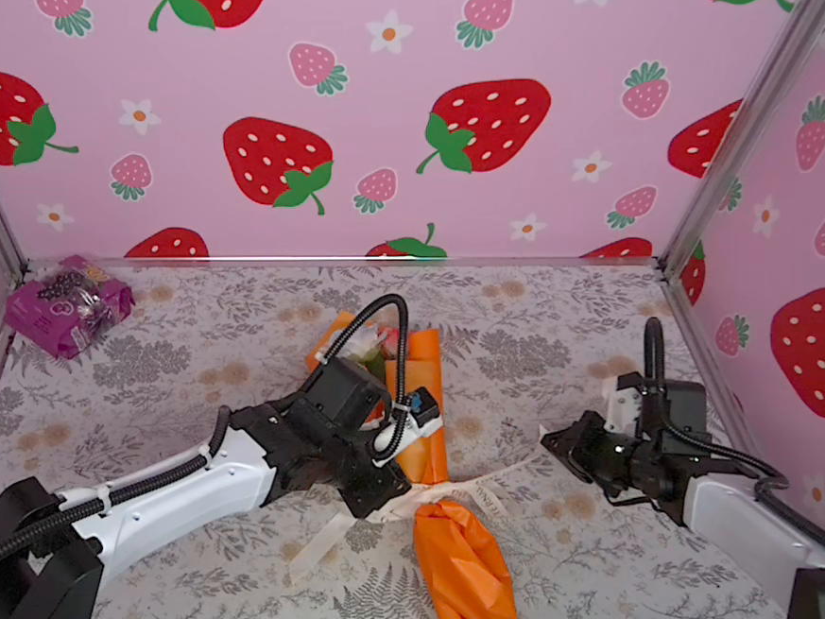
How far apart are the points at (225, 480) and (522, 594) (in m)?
0.504
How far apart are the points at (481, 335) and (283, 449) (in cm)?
63.5
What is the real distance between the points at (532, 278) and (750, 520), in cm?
70.4
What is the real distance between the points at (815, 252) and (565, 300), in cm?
36.2
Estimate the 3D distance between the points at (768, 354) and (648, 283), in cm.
24.9
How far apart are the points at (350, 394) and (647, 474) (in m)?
0.315
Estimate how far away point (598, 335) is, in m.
1.147
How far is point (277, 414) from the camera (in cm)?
64.1
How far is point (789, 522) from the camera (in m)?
0.539
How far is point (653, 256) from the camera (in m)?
1.287
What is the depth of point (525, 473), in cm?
98.0
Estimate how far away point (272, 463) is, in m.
0.582
